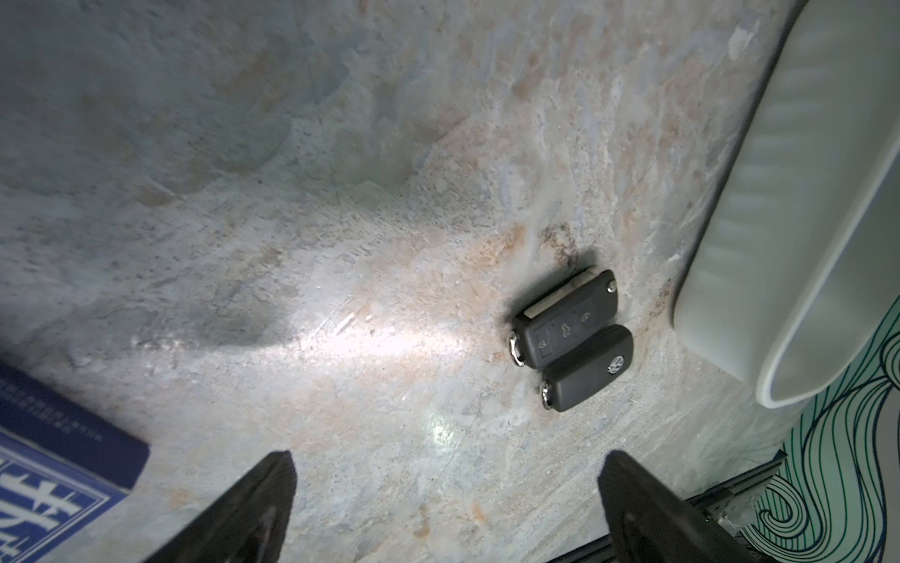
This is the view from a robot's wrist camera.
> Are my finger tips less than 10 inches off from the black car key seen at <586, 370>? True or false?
true
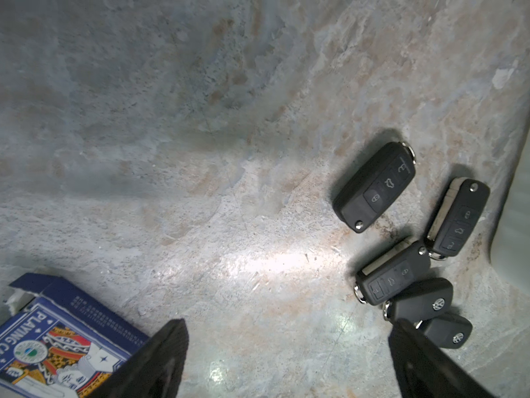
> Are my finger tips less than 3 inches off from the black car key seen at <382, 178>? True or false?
false
